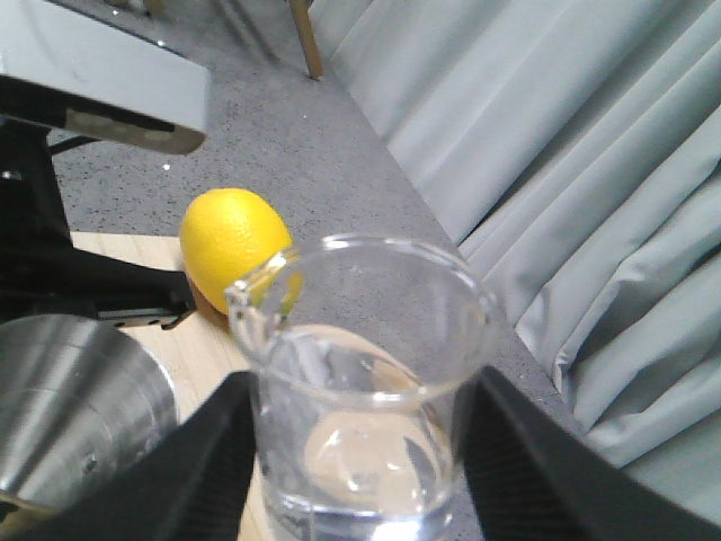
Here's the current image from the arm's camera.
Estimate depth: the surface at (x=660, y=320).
About 49.7 cm.
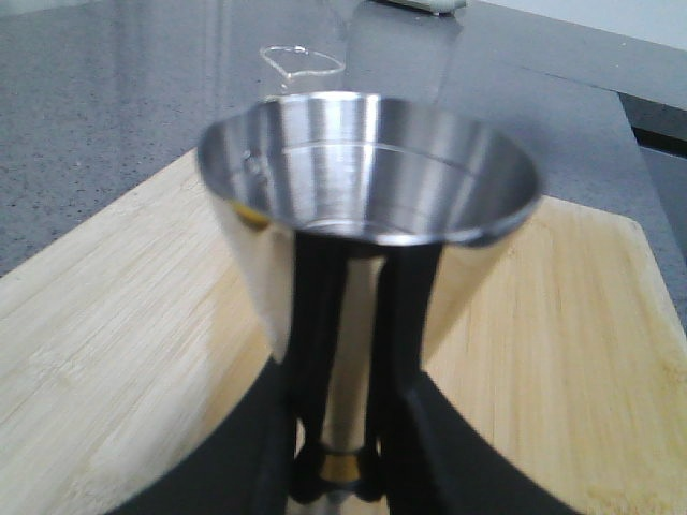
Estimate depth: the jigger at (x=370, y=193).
About 10.5 cm.
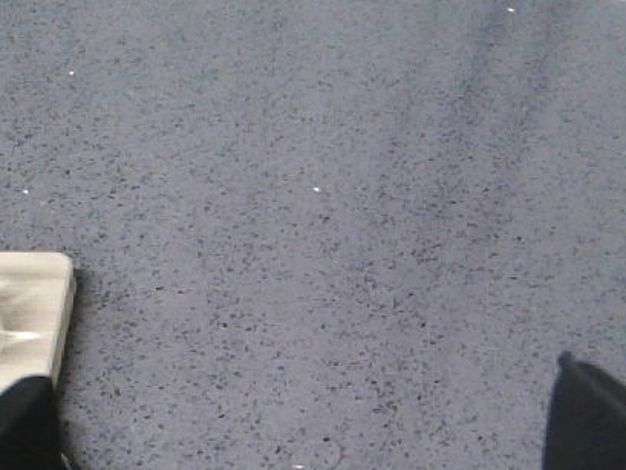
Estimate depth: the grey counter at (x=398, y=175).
About 43.1 cm.
